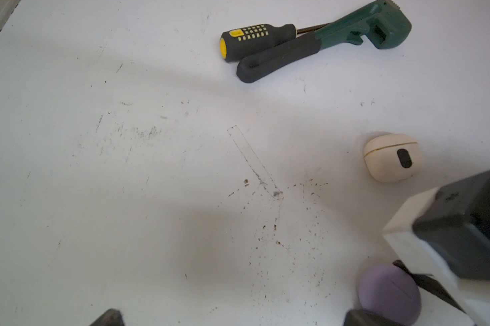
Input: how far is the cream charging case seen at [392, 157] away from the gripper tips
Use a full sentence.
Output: From the fingertips, the distance to the cream charging case comes to 21.4 cm.
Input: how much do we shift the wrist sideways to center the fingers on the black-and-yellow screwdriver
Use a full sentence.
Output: To be in line with the black-and-yellow screwdriver, the fingertips should slide 2.7 cm right.
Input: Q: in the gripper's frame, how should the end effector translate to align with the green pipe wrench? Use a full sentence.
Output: In the plane perpendicular to the gripper's axis, the tool must move to align with the green pipe wrench by 15.7 cm right and 13.4 cm up.
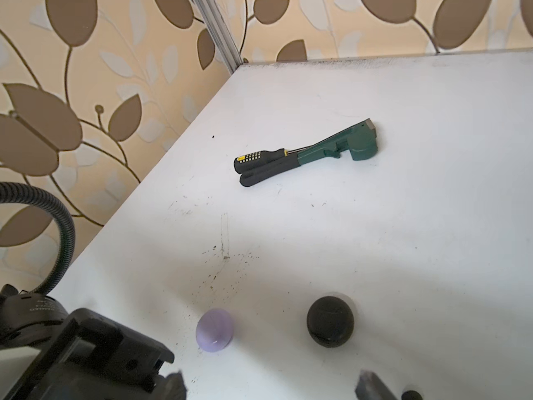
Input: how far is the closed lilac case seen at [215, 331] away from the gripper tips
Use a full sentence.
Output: From the fingertips, the distance to the closed lilac case seen at [215, 331] comes to 25.4 cm.
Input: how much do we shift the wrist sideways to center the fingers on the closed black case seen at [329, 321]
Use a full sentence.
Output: To be in line with the closed black case seen at [329, 321], the fingertips should slide 6.4 cm right.
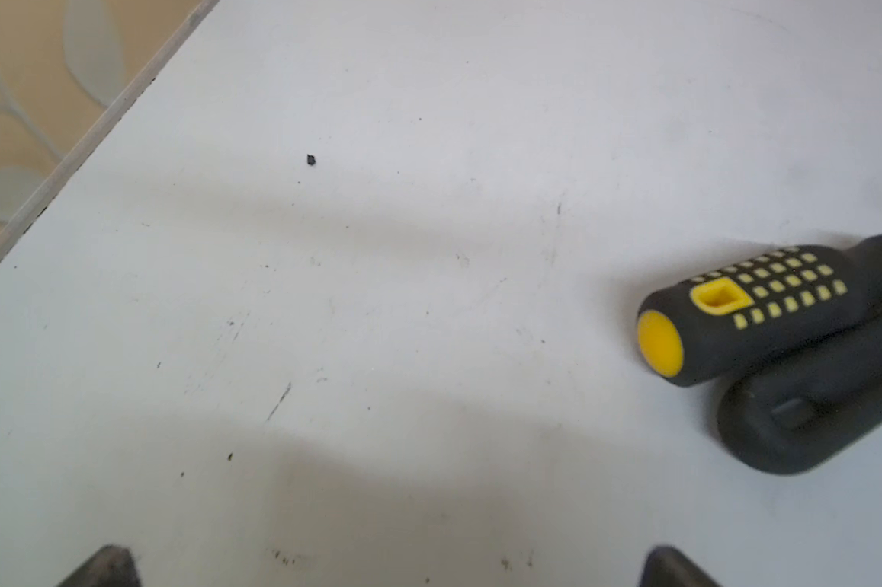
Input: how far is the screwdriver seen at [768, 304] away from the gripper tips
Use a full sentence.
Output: From the fingertips, the distance to the screwdriver seen at [768, 304] comes to 12.3 cm.
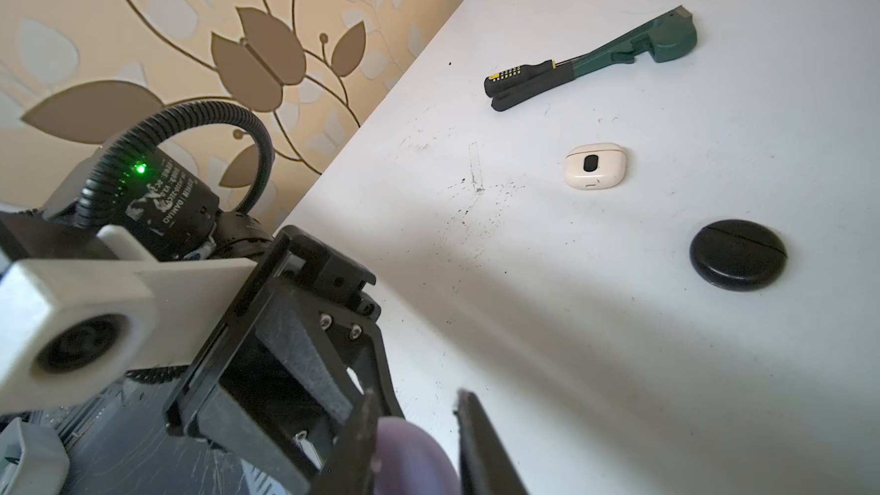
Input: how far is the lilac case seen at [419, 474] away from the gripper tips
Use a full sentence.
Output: From the fingertips, the distance to the lilac case seen at [419, 474] comes to 1.6 cm.
